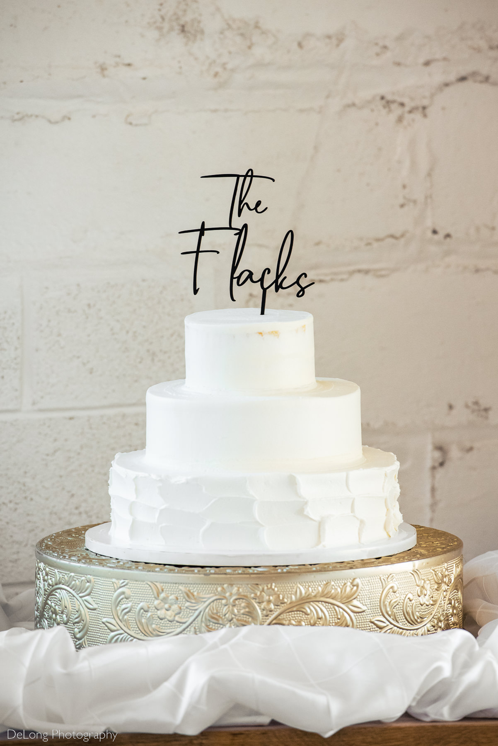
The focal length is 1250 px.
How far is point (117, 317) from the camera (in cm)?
196.9
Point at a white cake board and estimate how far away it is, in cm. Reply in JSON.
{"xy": [248, 559], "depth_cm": 134.0}
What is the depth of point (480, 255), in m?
2.04
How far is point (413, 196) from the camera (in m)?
2.02
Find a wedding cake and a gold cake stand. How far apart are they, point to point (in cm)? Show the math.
Wedding cake: at (252, 454), depth ≈ 138.9 cm
Gold cake stand: at (247, 592), depth ≈ 131.6 cm
Gap across the image ≈ 14.1 cm
Depth gap = 138.9 - 131.6 = 7.3 cm
Distance = √(gap across the image² + depth gap²) = √(14.1² + 7.3²) = 15.9 cm
